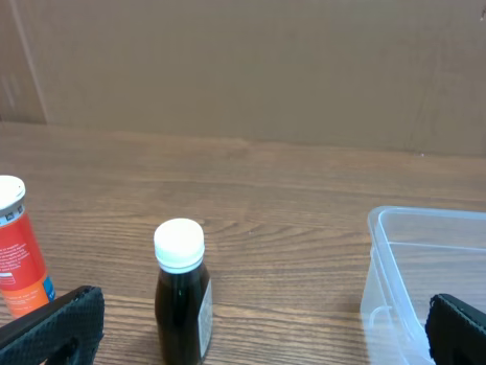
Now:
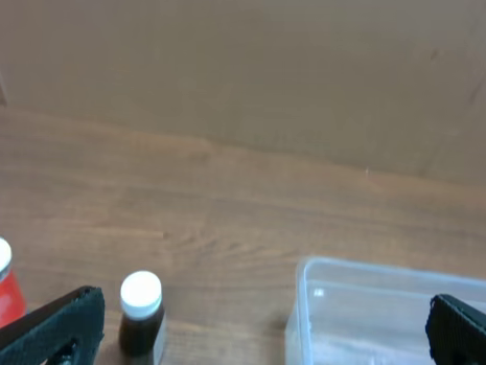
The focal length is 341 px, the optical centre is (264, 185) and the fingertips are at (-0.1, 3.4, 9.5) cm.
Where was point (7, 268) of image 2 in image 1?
[20, 206]
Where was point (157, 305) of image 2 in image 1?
[200, 256]
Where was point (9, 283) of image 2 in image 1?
[24, 230]
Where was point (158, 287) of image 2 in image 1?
[199, 238]
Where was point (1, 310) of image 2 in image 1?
[15, 266]
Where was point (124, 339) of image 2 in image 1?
[161, 306]
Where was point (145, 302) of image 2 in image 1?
[184, 252]
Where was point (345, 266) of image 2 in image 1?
[425, 214]
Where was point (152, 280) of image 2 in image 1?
[193, 228]
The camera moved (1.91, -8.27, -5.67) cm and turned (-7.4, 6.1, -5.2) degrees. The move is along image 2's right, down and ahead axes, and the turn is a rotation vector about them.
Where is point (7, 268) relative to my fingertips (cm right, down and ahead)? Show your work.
In image 1: (20, 206)
Lens distortion: small
Without the rotation = (20, 206) rotated by (7.4, -6.1, 5.2) degrees = (-40, 136)
Parallax in y = 136 - 268 = -132 px
Pixels from centre = 136 - 185 = -49 px
Depth = (focal length * move down - pixels from centre * move ahead) / parallax = (341 * (-8.27) - (-49) * (-5.67)) / (-132) = (-2820.07 - 277.83) / (-132) = -3097.9 / (-132) = 23.5 cm
Right of the camera ~ -18.0 cm
Down from the camera ~ 5.8 cm
From the fingertips = (right, down, depth) - fingertips = (-18.0, 5.8, 23.5) - (-0.1, 3.4, 9.5) = (-17.9, 2.4, 14.0) cm
If I closed now, would that point be between the fingertips? no
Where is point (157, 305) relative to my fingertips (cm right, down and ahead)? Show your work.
In image 1: (200, 256)
Lens distortion: small
Without the rotation = (200, 256) rotated by (7.4, -6.1, 5.2) degrees = (159, 205)
Parallax in y = 205 - 305 = -100 px
Pixels from centre = 205 - 185 = 20 px
Depth = (focal length * move down - pixels from centre * move ahead) / parallax = (341 * (-8.27) - 20 * (-5.67)) / (-100) = (-2820.07 - (-113.4)) / (-100) = -2706.67 / (-100) = 27.1 cm
Right of the camera = (x - centre x) * depth / focal length = (157 - 264) * 27.1 / 341 = -8.5 cm
Down from the camera = (y - centre y) * depth / focal length = (305 - 185) * 27.1 / 341 = 9.5 cm
From the fingertips = (right, down, depth) - fingertips = (-8.5, 9.5, 27.1) - (-0.1, 3.4, 9.5) = (-8.4, 6.1, 17.6) cm
If I closed now, would that point be between the fingertips? no
